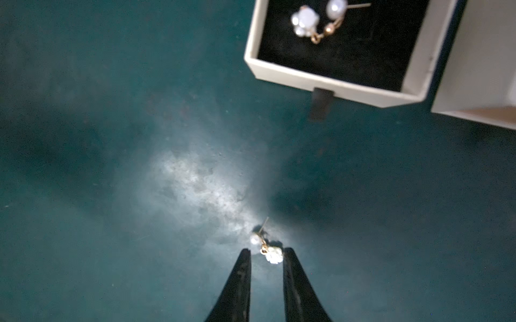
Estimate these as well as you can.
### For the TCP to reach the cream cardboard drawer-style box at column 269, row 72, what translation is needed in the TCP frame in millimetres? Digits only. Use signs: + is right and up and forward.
[0, 84, 38]

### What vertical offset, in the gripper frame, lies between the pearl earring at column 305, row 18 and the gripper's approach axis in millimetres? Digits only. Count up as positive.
106

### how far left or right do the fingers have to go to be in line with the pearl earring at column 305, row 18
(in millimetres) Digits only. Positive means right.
17

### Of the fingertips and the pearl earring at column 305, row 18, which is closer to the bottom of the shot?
the fingertips

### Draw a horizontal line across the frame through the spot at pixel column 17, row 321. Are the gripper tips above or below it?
above

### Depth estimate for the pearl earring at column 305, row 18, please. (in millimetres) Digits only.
87

